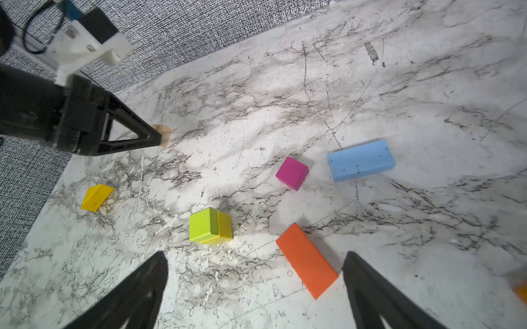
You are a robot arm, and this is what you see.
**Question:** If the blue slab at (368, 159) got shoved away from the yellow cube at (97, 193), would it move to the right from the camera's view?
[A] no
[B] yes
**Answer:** B

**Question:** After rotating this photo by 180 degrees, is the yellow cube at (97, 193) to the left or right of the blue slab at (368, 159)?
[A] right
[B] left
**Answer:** A

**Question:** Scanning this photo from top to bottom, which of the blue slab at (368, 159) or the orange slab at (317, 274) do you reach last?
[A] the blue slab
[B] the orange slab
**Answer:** B

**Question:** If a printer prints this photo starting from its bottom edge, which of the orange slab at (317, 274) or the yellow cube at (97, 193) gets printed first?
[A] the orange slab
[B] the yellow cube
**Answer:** A

